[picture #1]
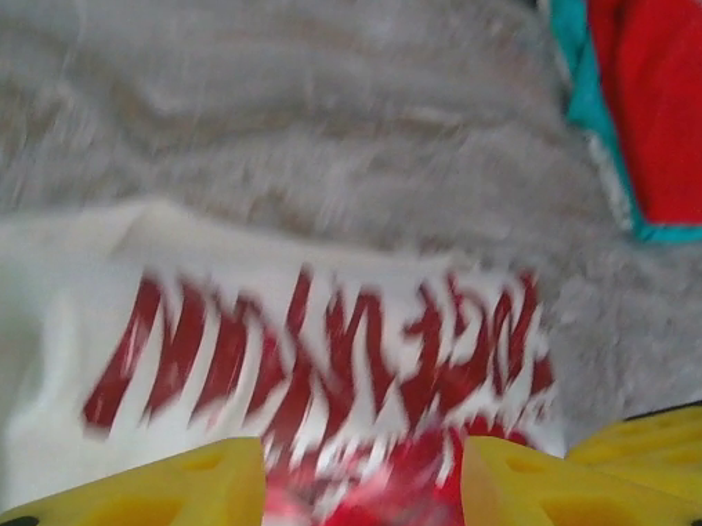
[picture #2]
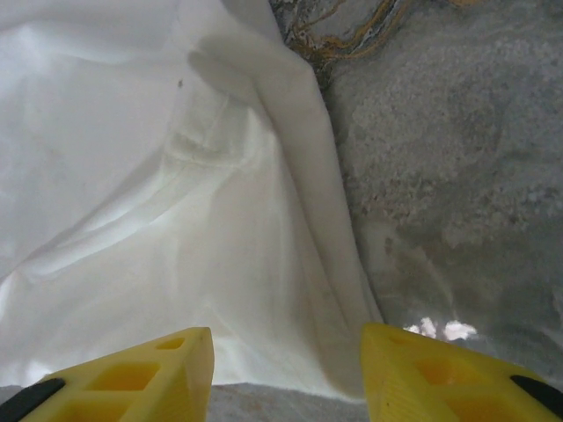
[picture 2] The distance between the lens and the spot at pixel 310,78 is 10.4 cm.
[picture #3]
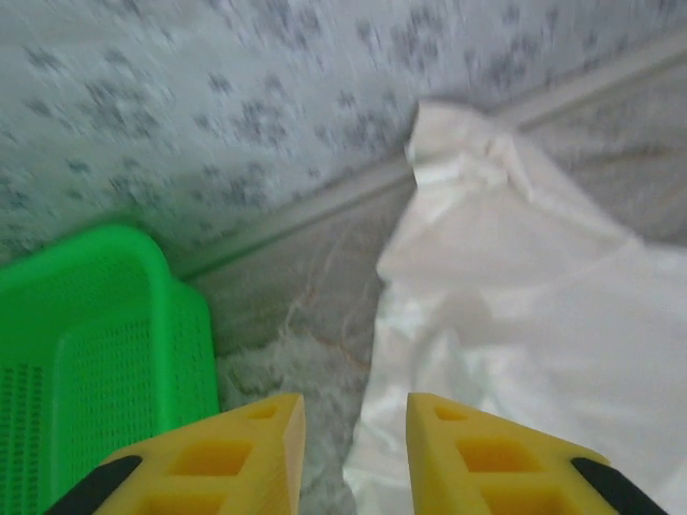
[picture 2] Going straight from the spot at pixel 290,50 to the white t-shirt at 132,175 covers 9.0 cm.
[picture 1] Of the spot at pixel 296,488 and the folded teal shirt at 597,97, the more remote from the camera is the folded teal shirt at 597,97.
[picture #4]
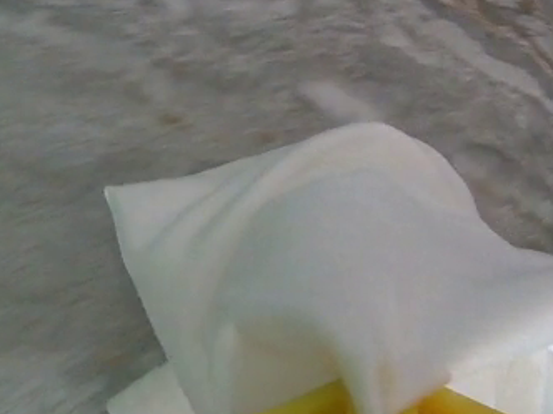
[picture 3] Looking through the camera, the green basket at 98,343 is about 42.0 cm away.
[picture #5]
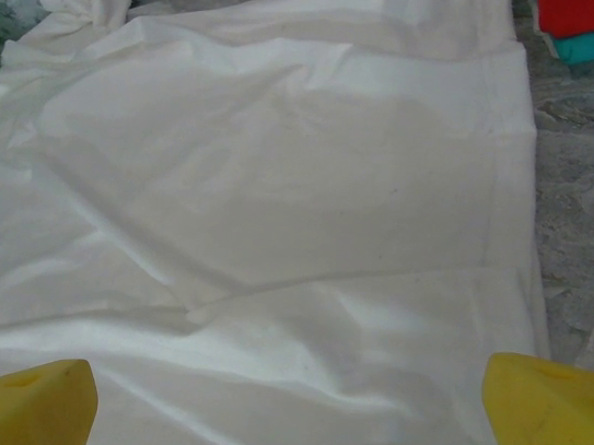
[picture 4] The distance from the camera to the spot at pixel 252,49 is 24.6 cm.
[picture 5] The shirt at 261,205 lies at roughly 28.2 cm from the camera.
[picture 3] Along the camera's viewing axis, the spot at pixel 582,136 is 30.6 cm out.
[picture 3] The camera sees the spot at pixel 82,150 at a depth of 26.5 cm.
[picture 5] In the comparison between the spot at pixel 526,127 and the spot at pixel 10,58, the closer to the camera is the spot at pixel 526,127.
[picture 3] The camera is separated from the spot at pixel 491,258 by 30.9 cm.
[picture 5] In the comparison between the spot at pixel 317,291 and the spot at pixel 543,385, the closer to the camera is the spot at pixel 543,385.
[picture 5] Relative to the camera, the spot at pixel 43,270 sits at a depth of 31.8 cm.
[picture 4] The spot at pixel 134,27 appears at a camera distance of 23.8 cm.
